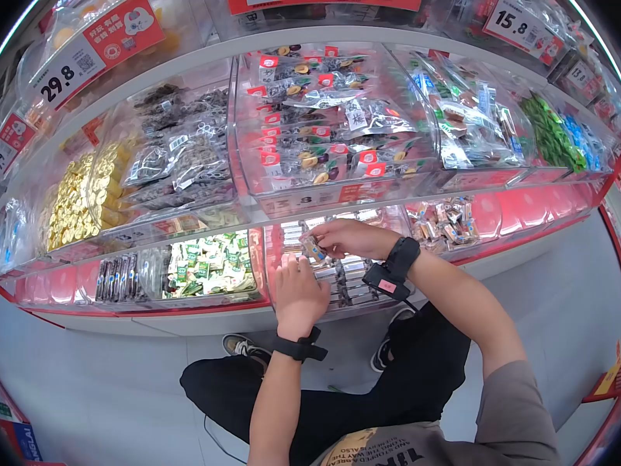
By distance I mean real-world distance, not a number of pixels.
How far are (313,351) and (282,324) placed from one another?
6.2 centimetres

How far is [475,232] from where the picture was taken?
0.476 metres

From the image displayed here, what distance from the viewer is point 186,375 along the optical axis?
37.5 centimetres

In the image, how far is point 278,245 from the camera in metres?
0.514

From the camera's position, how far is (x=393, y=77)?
326mm

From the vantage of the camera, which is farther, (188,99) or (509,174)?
(188,99)

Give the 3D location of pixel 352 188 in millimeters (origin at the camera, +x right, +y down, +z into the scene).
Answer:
(53, -56, 294)

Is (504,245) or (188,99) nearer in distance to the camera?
(188,99)

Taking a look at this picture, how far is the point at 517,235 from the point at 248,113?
0.666 meters

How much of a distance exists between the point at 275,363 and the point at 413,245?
0.259 m

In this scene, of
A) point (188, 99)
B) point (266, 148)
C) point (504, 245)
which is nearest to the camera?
point (266, 148)

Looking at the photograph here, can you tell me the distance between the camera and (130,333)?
848mm

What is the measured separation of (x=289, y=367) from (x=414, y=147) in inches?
15.57

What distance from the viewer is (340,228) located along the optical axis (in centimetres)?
35.4

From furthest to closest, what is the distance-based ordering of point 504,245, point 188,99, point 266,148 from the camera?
point 504,245, point 188,99, point 266,148

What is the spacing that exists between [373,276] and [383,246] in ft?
0.151

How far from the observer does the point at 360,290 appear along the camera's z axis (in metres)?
0.419

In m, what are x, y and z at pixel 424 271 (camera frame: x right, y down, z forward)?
(0.156, 0.053, 0.297)

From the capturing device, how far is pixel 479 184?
334 millimetres

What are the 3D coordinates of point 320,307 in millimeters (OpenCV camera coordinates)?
(15, 113, 350)

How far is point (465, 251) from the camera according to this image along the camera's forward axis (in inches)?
16.93

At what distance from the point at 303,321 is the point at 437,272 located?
0.661 ft
